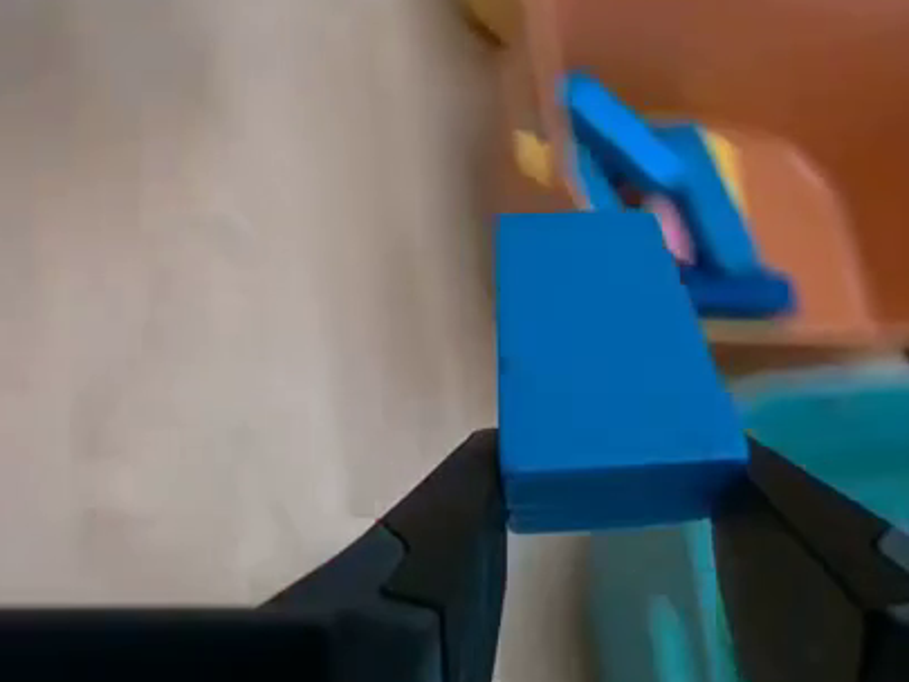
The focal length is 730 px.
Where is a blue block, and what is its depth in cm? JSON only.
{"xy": [618, 427], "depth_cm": 9.1}
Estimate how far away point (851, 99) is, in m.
0.428
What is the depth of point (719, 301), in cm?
37.8
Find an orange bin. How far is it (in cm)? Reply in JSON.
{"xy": [744, 37], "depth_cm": 38.3}
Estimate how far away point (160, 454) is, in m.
0.270
